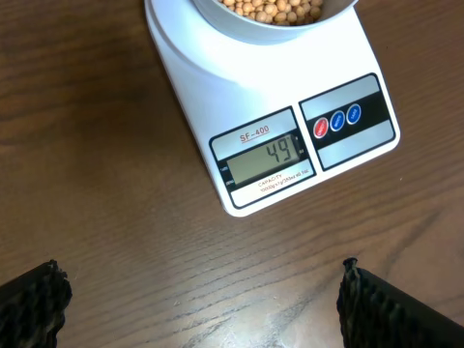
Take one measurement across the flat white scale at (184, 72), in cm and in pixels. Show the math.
Actual span ~ 15.3 cm
Opposite edges: (183, 113), (367, 37)
Span in the image = sqrt((367 - 183)**2 + (113 - 37)**2) = 199 px
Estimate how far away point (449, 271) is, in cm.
25.9
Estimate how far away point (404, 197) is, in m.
0.26
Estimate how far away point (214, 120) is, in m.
0.22
